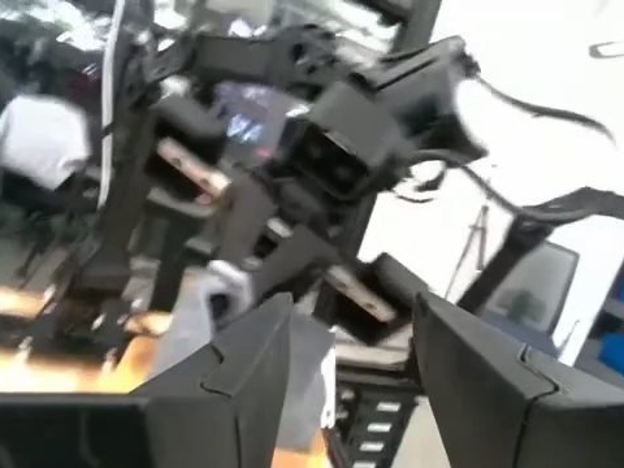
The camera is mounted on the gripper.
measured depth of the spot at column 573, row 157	9.5 ft
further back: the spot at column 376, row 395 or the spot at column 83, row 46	the spot at column 83, row 46
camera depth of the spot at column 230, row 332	0.3 ft
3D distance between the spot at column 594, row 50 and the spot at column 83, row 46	11.4 ft
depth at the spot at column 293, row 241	0.7 ft
